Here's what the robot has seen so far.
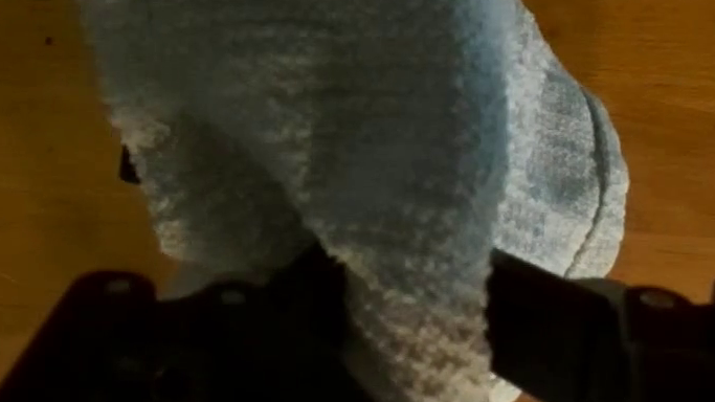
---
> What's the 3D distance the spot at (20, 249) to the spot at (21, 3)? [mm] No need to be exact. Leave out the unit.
150
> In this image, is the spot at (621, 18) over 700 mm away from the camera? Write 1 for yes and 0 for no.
0
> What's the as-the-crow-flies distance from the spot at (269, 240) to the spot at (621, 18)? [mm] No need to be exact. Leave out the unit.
344
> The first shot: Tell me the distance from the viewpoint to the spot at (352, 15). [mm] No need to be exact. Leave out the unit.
130
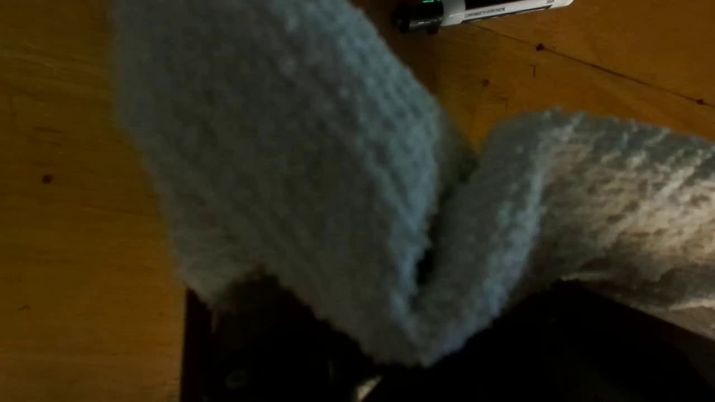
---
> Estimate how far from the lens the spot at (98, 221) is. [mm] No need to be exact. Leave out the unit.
210
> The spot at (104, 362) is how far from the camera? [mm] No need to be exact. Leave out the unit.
214
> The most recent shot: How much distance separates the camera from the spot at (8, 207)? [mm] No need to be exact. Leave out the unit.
199
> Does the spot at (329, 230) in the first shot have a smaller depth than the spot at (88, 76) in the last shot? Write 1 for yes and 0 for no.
1
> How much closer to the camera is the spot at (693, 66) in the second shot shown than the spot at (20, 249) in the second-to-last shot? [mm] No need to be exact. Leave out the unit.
149
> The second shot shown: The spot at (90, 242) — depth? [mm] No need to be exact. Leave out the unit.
209
